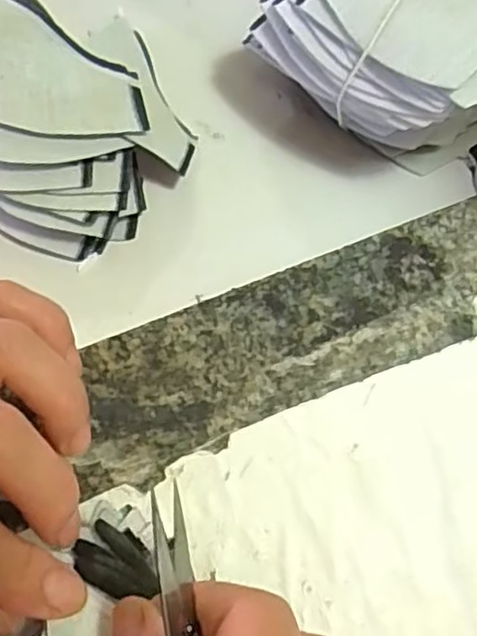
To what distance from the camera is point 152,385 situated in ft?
0.856

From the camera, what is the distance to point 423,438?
0.840 ft

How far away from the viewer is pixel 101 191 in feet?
0.926

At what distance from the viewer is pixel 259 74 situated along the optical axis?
0.328m

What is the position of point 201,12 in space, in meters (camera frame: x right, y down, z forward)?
(-0.020, -0.164, 0.347)

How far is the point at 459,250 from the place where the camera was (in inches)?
10.92

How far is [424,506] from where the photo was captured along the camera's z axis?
0.250 metres

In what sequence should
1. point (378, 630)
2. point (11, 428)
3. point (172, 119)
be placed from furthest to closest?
1. point (172, 119)
2. point (378, 630)
3. point (11, 428)

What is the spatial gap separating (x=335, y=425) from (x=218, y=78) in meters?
0.188

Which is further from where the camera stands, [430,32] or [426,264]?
[426,264]

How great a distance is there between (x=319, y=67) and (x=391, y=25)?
0.034 metres

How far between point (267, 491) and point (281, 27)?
0.191 metres

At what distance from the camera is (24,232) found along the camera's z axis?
0.298 m

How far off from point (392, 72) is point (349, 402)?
13.0 cm

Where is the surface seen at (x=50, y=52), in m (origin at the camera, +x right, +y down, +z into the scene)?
(-0.083, -0.117, 0.286)

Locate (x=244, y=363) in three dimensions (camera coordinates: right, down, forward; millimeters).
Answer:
(3, 18, 264)

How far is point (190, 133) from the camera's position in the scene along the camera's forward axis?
320 millimetres

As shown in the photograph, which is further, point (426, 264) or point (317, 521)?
point (426, 264)

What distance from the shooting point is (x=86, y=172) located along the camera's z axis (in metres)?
0.283

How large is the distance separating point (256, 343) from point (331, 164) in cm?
11.0

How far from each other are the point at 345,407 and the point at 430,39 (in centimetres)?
14.5

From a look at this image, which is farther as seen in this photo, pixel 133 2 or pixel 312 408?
pixel 133 2

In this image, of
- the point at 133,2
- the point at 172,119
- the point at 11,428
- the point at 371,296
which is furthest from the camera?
the point at 133,2
